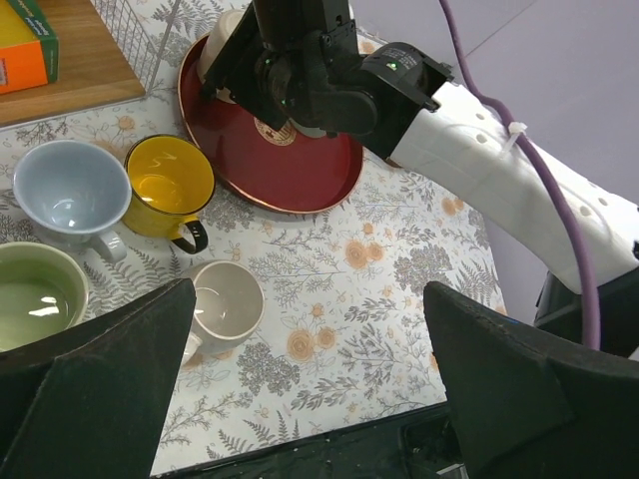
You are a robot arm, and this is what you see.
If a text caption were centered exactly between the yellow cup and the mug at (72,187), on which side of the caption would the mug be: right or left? Left
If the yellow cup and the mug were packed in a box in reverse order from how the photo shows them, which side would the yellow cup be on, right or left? Left
